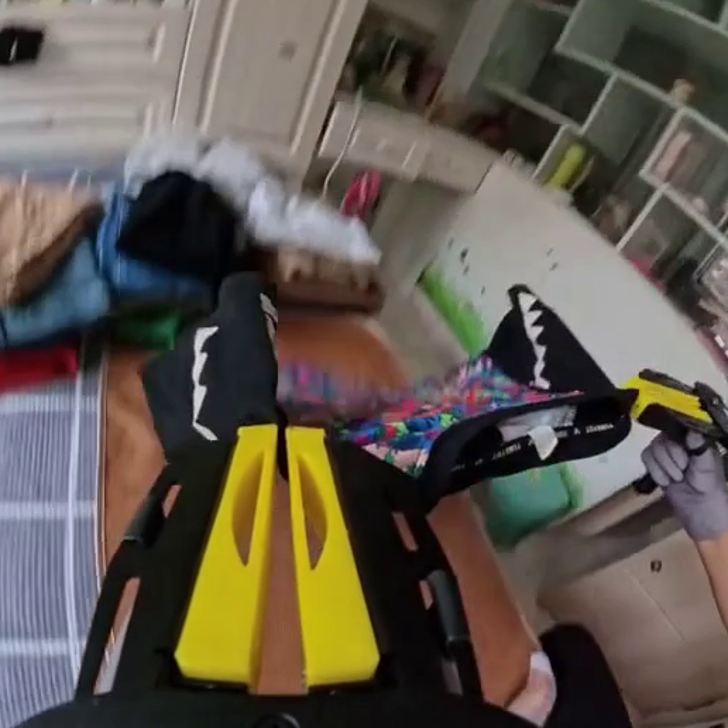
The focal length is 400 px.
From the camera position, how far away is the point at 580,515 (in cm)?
231.5

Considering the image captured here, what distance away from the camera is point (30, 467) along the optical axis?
68.9cm

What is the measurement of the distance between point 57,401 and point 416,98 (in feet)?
10.10

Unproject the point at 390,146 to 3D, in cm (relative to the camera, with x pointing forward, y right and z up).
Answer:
(220.9, 19.7, 128.5)

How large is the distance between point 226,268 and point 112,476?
67.9 cm

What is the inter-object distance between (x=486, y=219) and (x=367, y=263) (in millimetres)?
1736

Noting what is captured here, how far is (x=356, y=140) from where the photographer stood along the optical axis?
209.4cm

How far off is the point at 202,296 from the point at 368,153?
5.123ft

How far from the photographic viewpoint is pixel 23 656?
424mm

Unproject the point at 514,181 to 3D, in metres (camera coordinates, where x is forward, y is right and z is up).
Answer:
(2.598, 1.075, 1.277)

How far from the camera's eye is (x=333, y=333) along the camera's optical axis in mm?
1470

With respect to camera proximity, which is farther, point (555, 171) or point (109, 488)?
point (555, 171)

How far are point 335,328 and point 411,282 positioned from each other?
2061 millimetres

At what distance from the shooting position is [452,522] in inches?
42.57

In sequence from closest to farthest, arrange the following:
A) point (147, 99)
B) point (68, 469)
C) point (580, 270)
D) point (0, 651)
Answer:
point (0, 651) → point (68, 469) → point (147, 99) → point (580, 270)

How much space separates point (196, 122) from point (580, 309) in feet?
7.73

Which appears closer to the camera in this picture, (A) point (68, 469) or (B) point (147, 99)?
(A) point (68, 469)

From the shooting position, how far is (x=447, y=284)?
123.86 inches

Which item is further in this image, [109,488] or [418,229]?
[418,229]

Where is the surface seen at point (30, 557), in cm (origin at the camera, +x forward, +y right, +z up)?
(56.2, -69.2, -39.2)

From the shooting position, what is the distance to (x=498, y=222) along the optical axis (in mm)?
2739

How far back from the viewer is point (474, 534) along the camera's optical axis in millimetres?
1084

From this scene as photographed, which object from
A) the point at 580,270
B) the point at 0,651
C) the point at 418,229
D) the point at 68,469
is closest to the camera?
the point at 0,651
